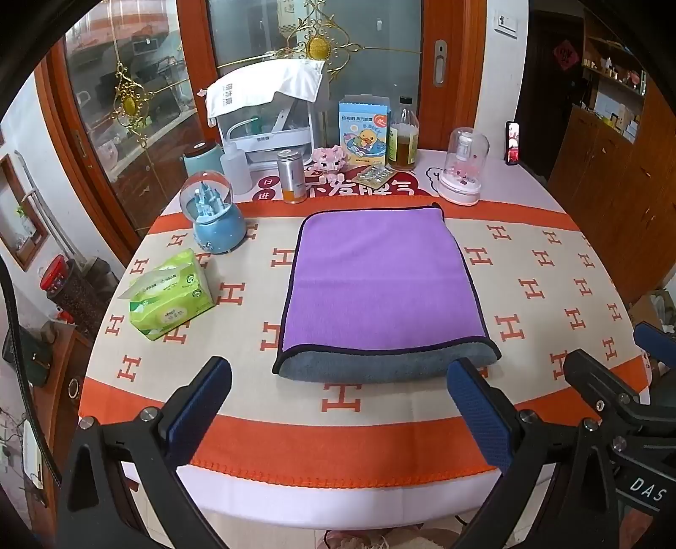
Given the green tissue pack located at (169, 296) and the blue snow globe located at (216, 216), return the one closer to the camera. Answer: the green tissue pack
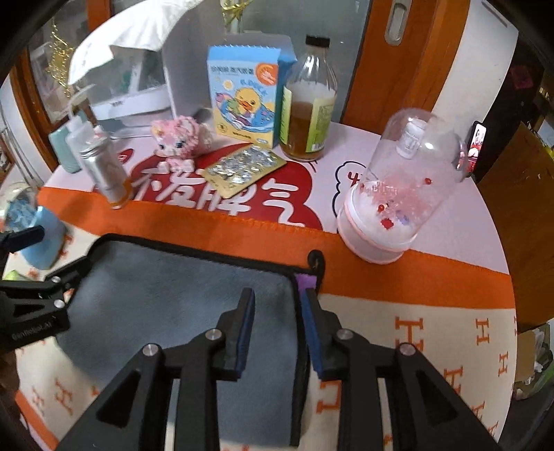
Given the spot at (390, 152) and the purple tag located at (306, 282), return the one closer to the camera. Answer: the spot at (390, 152)
